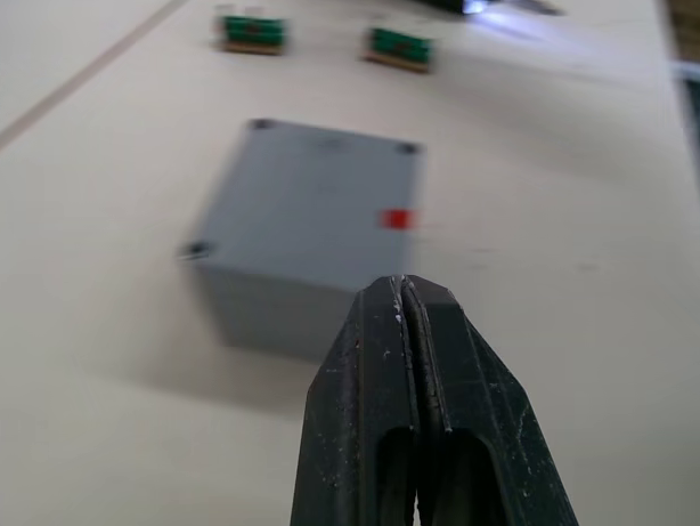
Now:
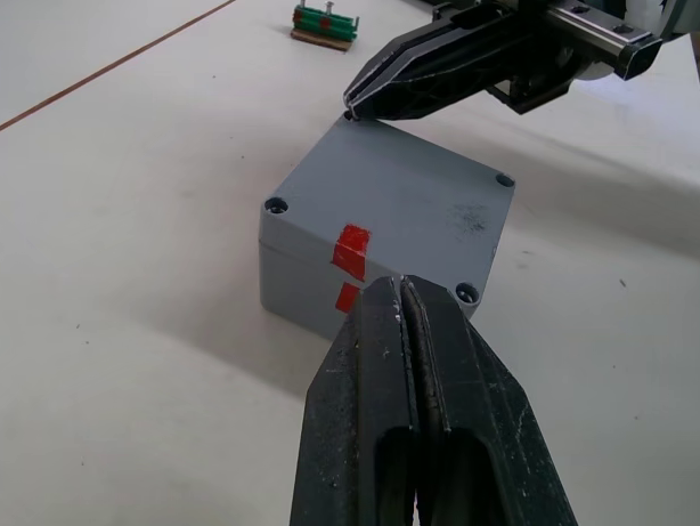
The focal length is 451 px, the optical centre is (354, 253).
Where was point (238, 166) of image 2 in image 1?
[173, 200]
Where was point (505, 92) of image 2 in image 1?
moved
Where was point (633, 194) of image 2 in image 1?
[591, 158]
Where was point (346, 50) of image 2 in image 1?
[276, 54]
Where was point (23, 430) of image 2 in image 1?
out of view
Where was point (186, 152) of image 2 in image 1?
[120, 195]
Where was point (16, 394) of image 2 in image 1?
out of view
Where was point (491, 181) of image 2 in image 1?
moved
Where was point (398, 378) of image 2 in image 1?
on the gripper
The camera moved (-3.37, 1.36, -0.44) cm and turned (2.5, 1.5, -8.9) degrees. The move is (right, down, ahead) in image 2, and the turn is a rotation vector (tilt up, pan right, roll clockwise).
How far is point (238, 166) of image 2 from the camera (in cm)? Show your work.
In image 1: (173, 200)
Lens distortion: small
Without the rotation = (173, 200) rotated by (-2.5, -1.5, 8.9) degrees = (169, 191)
Disparity in x = 169 − 238 = -69 px
Pixels from centre = 169 − 354 = -185 px
Depth = (focal length × move right − pixels from centre × move ahead) / disparity = (451 × (-3.37) − (-185) × (-0.44)) / (-69) = (-1519.87 − 81.4) / (-69) = -1601.27 / (-69) = 23.2 cm
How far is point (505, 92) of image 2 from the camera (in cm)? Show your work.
In image 1: it moved, so can't triangulate
Depth by eye ≈ 19.9 cm
